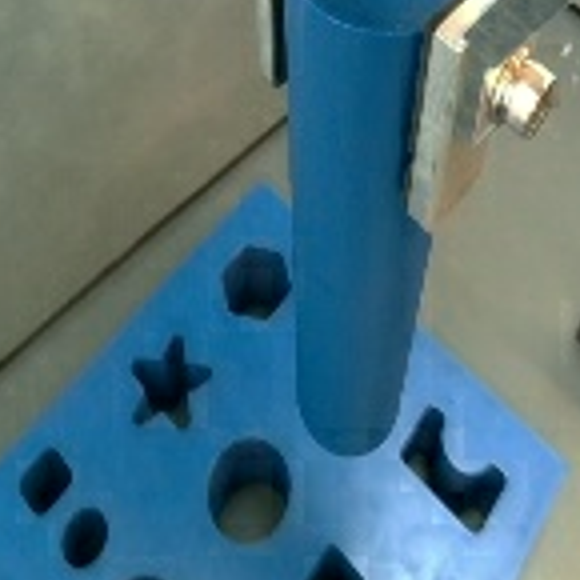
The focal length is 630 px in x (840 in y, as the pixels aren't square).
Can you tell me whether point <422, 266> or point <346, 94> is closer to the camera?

point <346, 94>

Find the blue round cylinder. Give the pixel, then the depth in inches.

<358, 210>, 5.6 inches

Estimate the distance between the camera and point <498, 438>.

13.1 inches

